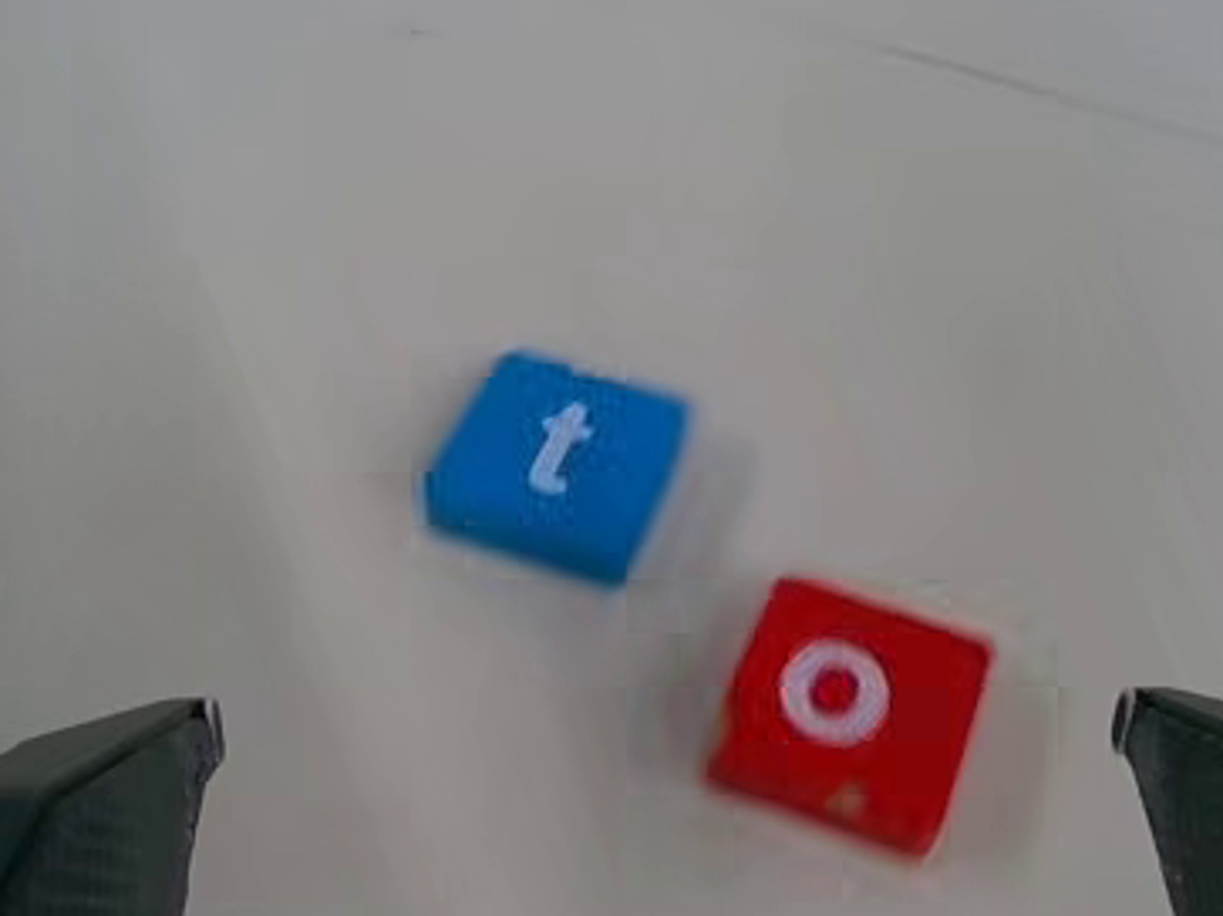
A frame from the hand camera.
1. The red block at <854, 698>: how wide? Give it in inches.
1.2 inches.
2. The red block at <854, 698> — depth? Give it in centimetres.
17.4 centimetres.
